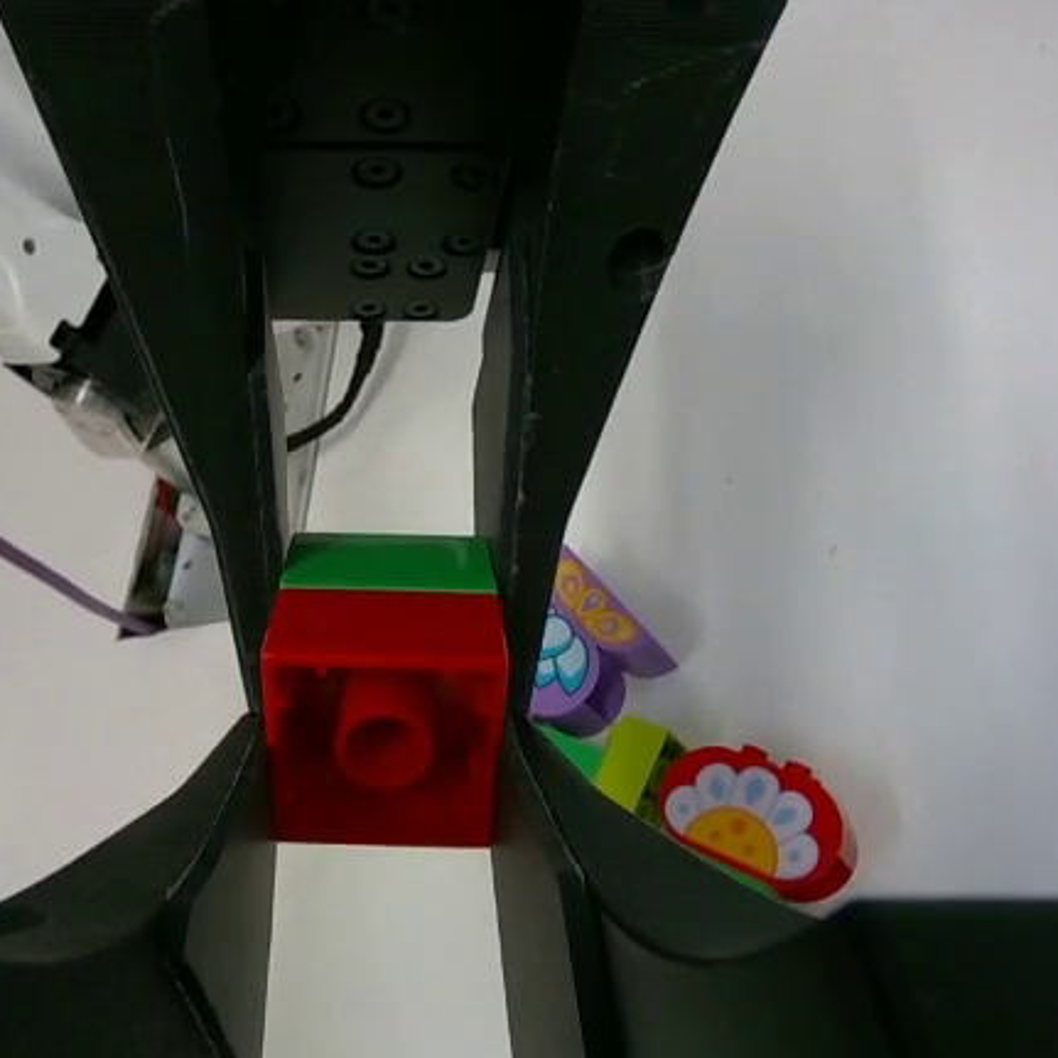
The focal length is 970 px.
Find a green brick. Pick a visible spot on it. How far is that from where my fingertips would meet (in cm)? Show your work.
Where the fingertips would meet: pixel (384, 741), depth ≈ 14.9 cm
Green brick: pixel (322, 558), depth ≈ 14.7 cm
Ahead = object depth − fingertip depth = 14.7 − 14.9 = -0.2 cm
Right of the fingertips ≈ -0.9 cm
Down from the fingertips ≈ -2.8 cm
Distance = √(ahead² + right² + down²) = √((-0.2)² + (-0.9)² + (-2.8)²) = 2.9 cm
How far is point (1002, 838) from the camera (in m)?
0.313
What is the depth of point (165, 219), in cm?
11.3
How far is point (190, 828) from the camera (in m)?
0.099
